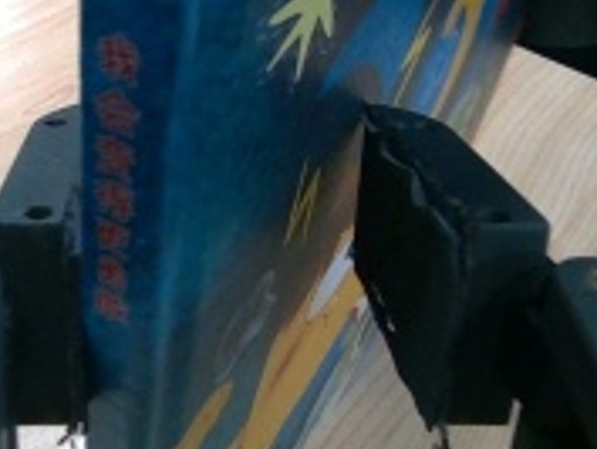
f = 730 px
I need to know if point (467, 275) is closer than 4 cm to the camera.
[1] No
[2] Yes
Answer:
1
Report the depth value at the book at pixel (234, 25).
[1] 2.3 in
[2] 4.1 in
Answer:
1
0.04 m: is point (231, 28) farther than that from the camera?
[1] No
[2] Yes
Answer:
2
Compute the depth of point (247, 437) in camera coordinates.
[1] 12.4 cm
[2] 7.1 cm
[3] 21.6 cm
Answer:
1
